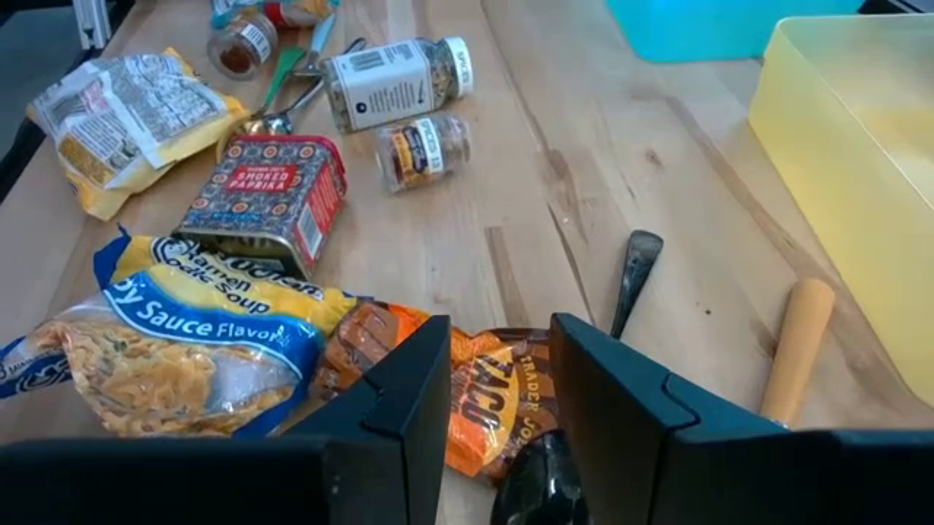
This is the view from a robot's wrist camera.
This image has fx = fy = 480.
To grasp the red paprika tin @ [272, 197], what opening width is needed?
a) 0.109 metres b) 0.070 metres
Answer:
b
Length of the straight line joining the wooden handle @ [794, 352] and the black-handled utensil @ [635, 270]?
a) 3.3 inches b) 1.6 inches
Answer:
a
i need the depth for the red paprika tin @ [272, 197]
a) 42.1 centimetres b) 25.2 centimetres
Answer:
b
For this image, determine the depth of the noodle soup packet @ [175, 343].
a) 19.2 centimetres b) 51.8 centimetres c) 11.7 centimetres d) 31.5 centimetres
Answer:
a
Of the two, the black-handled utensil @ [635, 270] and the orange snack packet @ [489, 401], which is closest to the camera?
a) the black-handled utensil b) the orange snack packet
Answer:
b
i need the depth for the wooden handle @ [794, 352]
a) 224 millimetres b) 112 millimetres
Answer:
a
